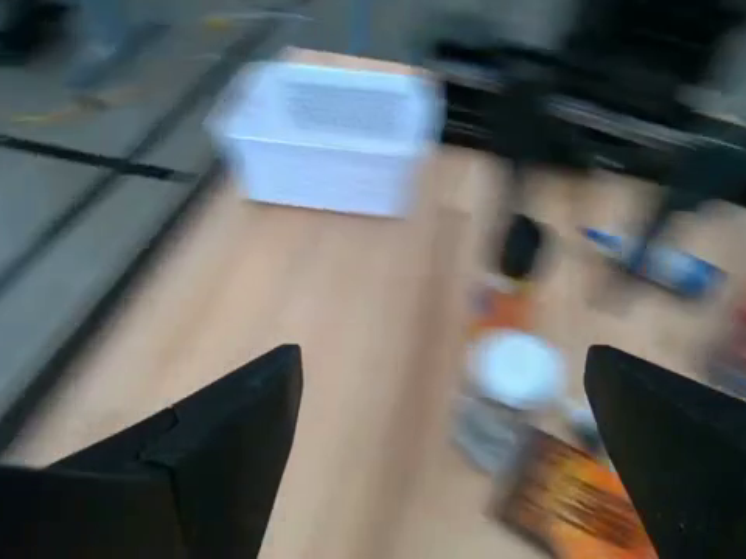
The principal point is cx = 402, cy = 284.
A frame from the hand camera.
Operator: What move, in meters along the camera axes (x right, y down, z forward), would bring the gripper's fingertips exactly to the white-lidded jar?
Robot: (0.054, 0.030, 0.174)
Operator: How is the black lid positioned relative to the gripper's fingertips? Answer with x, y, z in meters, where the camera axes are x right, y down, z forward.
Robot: (0.075, -0.053, 0.239)
